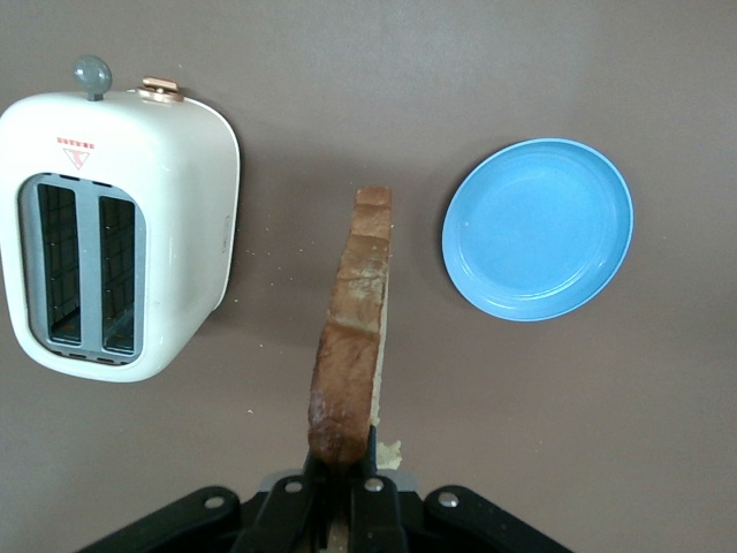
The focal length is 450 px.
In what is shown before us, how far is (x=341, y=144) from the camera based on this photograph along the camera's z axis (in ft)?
1.487

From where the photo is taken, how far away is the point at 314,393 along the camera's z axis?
125mm

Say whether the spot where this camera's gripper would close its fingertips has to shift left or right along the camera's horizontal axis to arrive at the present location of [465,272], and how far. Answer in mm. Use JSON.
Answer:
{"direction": "right", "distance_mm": 114}

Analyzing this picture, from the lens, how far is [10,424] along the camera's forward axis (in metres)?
0.583

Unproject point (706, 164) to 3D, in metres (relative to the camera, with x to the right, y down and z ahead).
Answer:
(0.350, -0.123, 0.464)

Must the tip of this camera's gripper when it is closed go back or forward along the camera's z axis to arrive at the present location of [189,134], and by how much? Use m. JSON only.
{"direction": "forward", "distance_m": 0.183}

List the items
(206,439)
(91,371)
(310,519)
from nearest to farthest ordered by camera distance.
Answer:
(310,519) → (91,371) → (206,439)

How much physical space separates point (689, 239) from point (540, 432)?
0.979 ft

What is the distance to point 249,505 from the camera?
0.385 ft

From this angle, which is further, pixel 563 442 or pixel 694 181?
pixel 563 442

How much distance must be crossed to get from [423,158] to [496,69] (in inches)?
4.25

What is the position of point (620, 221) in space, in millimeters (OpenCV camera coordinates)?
(260, -63, 466)

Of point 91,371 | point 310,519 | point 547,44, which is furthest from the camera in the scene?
point 547,44

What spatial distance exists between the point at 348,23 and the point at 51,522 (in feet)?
2.572

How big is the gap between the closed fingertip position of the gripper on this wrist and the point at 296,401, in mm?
427

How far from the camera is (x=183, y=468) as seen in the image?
614mm

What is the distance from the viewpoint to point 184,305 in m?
0.366

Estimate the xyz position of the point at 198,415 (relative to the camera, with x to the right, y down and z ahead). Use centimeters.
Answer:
(-22.7, 17.5, 58.0)

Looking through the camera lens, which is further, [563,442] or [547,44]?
[563,442]

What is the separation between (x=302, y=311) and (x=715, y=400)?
1.792 ft

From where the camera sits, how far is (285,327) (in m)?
0.532

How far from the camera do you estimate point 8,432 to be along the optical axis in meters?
0.588

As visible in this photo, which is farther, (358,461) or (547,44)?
(547,44)

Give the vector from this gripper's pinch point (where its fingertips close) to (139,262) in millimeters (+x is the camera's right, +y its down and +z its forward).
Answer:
(-161, -77, 163)

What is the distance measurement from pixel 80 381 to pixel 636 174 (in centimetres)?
69.7

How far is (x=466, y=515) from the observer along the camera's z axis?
102 millimetres

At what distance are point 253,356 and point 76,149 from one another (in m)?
0.315
